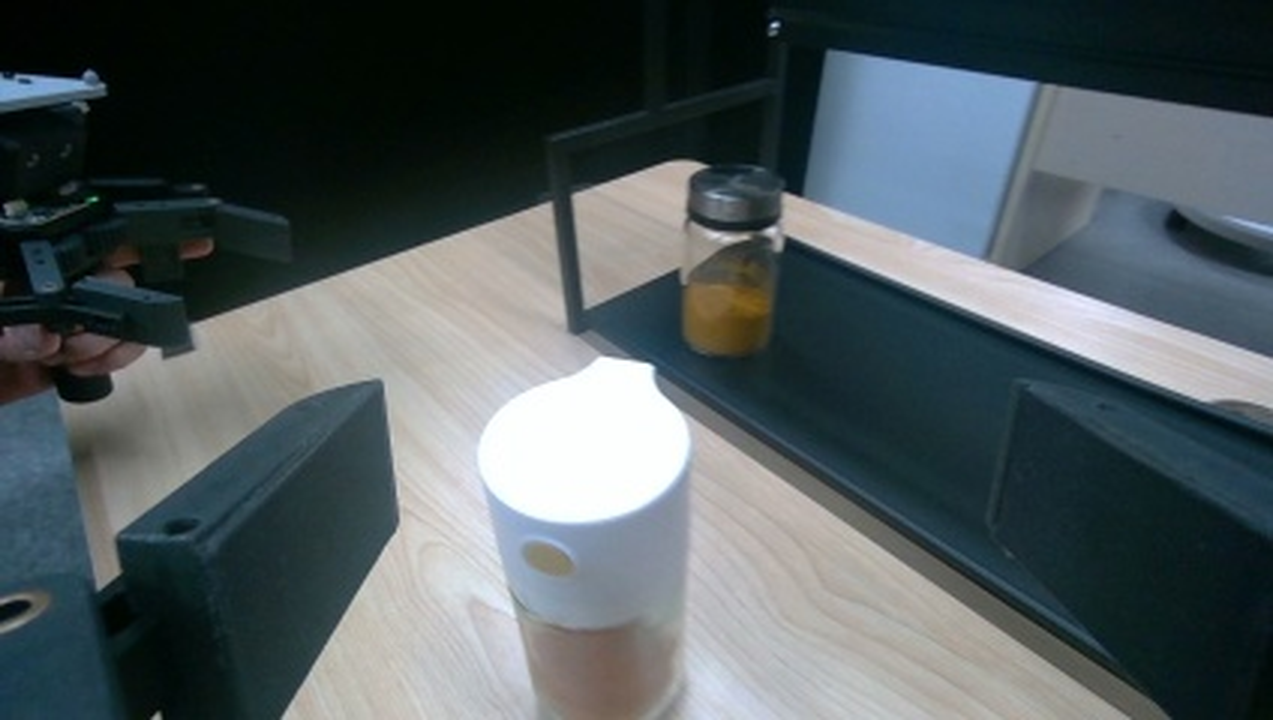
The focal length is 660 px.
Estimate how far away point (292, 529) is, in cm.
7.0
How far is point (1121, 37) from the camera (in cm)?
31.1
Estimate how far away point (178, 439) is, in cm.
43.2
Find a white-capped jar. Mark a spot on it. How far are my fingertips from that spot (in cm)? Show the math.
Where the fingertips would meet: at (687, 399), depth ≈ 11.2 cm
White-capped jar: at (586, 553), depth ≈ 20.1 cm
Ahead = object depth − fingertip depth = 20.1 − 11.2 = 8.9 cm
Right of the fingertips ≈ -2.4 cm
Down from the fingertips ≈ 5.3 cm
Distance = √(ahead² + right² + down²) = √(8.9² + (-2.4)² + 5.3²) = 10.6 cm
